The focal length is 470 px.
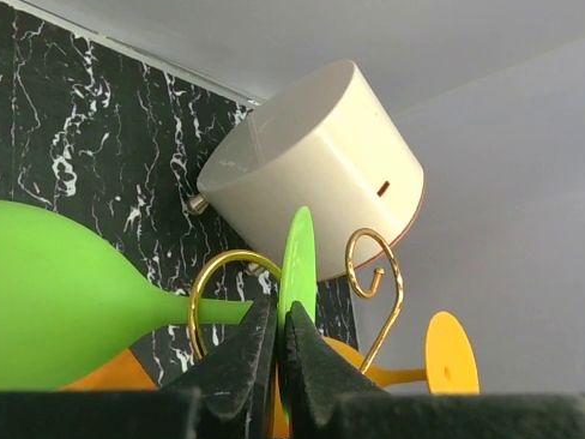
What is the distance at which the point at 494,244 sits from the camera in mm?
771

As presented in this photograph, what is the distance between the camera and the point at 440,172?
84.9 centimetres

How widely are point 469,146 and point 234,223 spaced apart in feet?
1.540

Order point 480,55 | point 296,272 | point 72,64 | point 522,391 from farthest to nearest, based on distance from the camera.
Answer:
1. point 480,55
2. point 522,391
3. point 72,64
4. point 296,272

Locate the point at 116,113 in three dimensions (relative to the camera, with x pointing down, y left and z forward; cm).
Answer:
(-12.6, 21.0, 56.2)

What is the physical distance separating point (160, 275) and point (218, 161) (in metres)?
0.162

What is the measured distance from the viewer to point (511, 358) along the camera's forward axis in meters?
0.729

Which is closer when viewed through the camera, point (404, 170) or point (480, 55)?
point (404, 170)

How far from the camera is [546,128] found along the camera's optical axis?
75.1 cm

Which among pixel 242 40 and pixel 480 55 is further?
pixel 480 55

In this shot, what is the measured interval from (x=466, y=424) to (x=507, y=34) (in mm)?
814

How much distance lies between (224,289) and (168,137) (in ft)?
0.700

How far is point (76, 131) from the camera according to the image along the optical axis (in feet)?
1.684

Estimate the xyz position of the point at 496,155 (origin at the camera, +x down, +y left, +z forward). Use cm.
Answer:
(-10.6, -34.1, 79.1)

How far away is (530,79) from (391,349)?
0.516 m

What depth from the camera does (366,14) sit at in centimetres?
65.1

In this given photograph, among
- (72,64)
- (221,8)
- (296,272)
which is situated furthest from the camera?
(221,8)

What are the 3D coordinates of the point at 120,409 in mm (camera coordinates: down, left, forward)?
(13, 12, 32)

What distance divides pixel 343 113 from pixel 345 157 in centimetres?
4.5

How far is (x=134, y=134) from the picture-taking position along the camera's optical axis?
0.575 meters

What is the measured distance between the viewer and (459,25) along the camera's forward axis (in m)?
0.695

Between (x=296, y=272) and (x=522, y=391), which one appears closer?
(x=296, y=272)

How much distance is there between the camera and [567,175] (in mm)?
719
